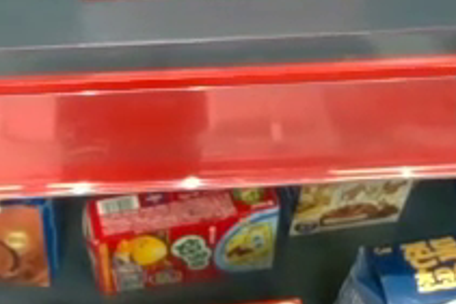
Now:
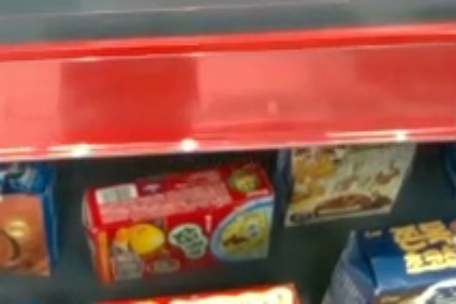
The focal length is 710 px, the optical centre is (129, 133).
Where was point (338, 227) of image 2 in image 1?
[345, 242]
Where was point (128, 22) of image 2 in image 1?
[134, 53]
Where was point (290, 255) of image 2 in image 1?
[296, 267]
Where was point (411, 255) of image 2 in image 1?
[422, 273]
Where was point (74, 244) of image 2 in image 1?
[75, 256]
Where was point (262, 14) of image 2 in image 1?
[278, 44]
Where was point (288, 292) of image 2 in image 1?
out of view
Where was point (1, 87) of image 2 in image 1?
out of view
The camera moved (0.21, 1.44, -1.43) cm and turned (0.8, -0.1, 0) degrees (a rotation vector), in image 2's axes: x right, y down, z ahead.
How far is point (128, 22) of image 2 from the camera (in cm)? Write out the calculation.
Match in image 1: (134, 53)
Lens distortion: small
With the camera's turn undone = (134, 53) rotated by (-0.8, 0.1, 0) degrees = (135, 63)
Parallax in y = 63 - 22 = 41 px
Pixels from centre = 63 - 133 = -70 px
Depth = (focal length · move down - pixels from centre · move ahead) / parallax = (710 · 1.44 - (-70) · (-1.43)) / 41 = (1022.4 - 100.1) / 41 = 922.3 / 41 = 22.5 cm
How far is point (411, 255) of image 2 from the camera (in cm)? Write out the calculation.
Match in image 1: (422, 273)
Lens distortion: small
With the camera's turn undone = (422, 273) rotated by (-0.8, 0.1, 0) degrees = (424, 283)
Parallax in y = 283 - 255 = 28 px
Pixels from centre = 283 - 133 = 150 px
Depth = (focal length · move down - pixels from centre · move ahead) / parallax = (710 · 1.44 - 150 · (-1.43)) / 28 = (1022.4 - (-214.5)) / 28 = 1236.9 / 28 = 44.2 cm
